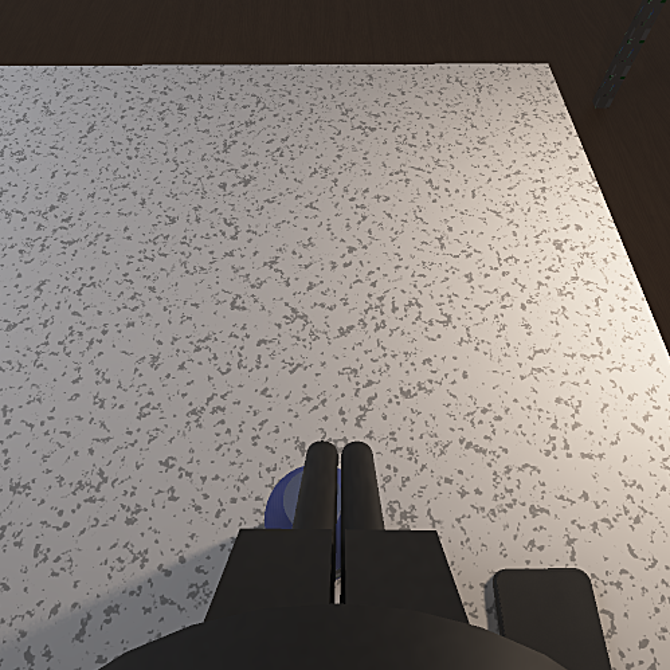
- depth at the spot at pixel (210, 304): 49.0 cm.
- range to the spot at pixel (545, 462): 40.3 cm.
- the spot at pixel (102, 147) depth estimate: 61.5 cm.
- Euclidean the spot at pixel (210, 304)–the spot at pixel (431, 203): 28.2 cm.
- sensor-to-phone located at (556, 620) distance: 33.5 cm.
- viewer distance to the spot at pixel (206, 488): 39.5 cm.
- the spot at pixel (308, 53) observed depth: 229.5 cm.
